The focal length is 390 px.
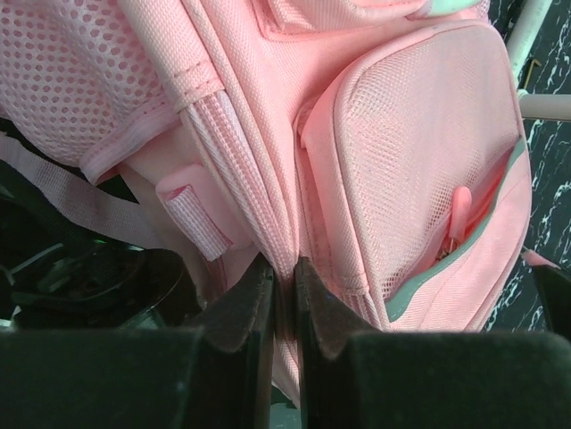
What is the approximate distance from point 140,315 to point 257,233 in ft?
0.225

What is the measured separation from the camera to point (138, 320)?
146 mm

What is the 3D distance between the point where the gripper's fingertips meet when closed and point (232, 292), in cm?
4.9

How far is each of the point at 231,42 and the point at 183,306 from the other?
10.6 cm

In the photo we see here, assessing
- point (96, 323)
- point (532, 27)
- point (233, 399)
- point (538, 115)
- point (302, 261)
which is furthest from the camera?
point (532, 27)

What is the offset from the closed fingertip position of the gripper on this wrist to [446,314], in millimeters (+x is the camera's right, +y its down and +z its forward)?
(79, 29, 36)

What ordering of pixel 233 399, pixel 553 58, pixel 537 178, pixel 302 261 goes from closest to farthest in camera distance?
pixel 233 399 → pixel 302 261 → pixel 553 58 → pixel 537 178

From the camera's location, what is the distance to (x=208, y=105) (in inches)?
3.77

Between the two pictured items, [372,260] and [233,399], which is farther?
[372,260]

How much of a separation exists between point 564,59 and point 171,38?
0.616 metres

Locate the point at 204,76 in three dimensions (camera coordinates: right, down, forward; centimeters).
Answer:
(-2.0, -3.4, 9.4)

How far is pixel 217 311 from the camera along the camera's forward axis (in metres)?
0.090

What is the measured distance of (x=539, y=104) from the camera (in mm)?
373

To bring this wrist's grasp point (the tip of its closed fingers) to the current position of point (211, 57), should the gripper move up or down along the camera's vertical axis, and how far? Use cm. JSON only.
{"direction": "up", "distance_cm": 5.8}

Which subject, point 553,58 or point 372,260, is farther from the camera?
point 553,58

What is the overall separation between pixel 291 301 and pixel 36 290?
13.1 cm

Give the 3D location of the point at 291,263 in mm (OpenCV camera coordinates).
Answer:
(2, 15, 121)

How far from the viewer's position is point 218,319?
84mm

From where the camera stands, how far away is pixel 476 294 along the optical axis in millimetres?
206

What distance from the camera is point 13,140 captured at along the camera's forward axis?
20.1 centimetres

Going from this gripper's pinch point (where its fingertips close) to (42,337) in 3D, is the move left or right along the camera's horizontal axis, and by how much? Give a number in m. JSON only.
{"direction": "left", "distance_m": 0.021}

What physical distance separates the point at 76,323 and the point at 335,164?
123mm

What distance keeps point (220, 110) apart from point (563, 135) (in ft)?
2.123

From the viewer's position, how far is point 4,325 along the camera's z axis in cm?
23.7

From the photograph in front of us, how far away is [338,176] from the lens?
124 mm

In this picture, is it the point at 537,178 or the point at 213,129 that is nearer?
the point at 213,129

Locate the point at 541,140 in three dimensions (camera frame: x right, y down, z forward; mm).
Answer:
(362, -104, 537)
